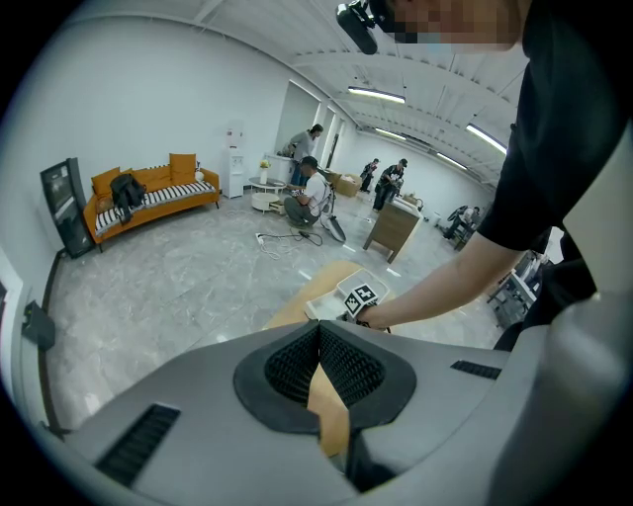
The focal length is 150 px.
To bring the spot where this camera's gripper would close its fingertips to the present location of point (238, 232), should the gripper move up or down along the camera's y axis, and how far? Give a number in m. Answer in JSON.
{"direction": "up", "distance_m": 0.254}

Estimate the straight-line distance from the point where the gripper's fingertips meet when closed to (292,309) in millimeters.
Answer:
568

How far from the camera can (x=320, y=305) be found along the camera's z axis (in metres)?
0.647

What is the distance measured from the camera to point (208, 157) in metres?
1.974

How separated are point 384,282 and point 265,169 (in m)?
2.232

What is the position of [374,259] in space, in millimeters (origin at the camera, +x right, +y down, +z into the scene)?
(820, 154, 2063)

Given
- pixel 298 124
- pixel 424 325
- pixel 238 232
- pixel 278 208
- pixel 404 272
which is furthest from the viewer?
pixel 298 124

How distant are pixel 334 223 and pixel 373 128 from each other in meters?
5.811

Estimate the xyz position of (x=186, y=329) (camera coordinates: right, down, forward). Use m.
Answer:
(-0.880, 0.547, 0.740)

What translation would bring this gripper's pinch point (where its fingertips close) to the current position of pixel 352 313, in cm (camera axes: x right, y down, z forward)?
(10.4, 15.3, 33.3)

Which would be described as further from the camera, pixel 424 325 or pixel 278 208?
pixel 278 208

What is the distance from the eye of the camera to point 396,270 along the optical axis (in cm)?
198.7

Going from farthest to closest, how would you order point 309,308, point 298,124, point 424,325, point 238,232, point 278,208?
point 298,124 → point 278,208 → point 238,232 → point 424,325 → point 309,308

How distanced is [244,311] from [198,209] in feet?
6.394

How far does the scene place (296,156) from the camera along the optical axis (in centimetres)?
300.0

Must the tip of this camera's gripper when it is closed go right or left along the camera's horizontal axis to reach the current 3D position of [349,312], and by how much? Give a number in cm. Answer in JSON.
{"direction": "right", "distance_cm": 9.7}

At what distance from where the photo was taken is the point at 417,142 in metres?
4.326

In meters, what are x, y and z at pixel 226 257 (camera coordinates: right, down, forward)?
(-0.915, 0.088, 1.365)

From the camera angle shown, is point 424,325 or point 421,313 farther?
point 424,325

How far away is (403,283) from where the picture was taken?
178.9cm

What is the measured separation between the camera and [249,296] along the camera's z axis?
3.647ft

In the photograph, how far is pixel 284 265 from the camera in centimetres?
151.1

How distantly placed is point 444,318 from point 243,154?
4056 mm

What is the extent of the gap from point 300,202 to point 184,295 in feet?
5.256

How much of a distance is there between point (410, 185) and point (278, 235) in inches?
237.11

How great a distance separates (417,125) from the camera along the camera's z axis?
132.37 inches

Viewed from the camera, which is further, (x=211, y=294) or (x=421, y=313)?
(x=211, y=294)
